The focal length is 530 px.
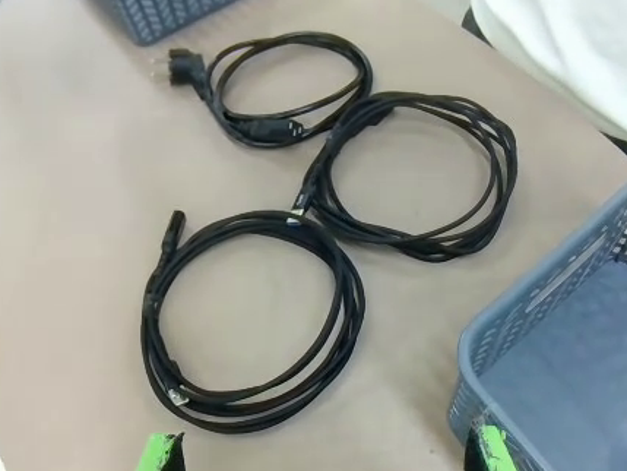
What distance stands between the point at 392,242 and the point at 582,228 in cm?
15.4

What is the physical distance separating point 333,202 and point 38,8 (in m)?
0.587

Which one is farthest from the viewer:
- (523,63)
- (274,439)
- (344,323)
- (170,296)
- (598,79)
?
(523,63)

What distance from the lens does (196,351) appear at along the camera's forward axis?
37.8 centimetres

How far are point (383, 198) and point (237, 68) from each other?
223 mm

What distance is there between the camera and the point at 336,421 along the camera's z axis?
0.342 meters

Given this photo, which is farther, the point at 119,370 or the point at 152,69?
the point at 152,69

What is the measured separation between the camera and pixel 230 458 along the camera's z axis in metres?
0.336

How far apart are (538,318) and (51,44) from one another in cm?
64.7

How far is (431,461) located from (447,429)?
25 millimetres

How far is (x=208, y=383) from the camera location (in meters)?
0.364

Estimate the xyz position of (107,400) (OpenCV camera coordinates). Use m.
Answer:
(-0.157, 0.121, 0.364)

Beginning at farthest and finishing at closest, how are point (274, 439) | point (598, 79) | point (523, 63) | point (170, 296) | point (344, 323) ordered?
point (523, 63), point (598, 79), point (170, 296), point (344, 323), point (274, 439)

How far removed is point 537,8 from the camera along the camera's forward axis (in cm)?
44.7

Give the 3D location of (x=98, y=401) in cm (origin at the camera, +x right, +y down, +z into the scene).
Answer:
(-16.5, 12.2, 36.4)

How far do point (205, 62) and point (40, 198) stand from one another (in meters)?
0.223

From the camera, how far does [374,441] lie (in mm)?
333

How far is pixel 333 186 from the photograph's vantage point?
0.441m

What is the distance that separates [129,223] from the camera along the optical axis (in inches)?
17.49

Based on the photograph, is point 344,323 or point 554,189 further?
point 554,189

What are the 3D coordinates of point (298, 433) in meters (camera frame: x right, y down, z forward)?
(-0.011, 0.134, 0.341)

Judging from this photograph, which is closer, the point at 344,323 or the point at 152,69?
the point at 344,323

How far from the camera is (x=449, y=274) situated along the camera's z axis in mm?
390
